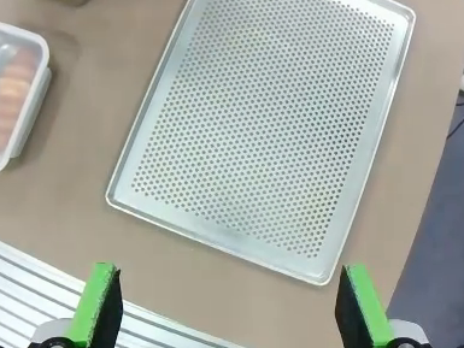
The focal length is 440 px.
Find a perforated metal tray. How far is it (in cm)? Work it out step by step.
Pixel: (250, 149)
Edges: (158, 67), (375, 150)
Size in pixels = √((375 − 158)² + (150 − 67)²) = 232 px
Physical size ≈ 30.9 cm
Depth = focal length × physical size / size in pixels = 440 × 30.9 / 232 = 58.6 cm
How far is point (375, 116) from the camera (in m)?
0.56
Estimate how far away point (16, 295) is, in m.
0.67
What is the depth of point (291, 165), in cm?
55.7
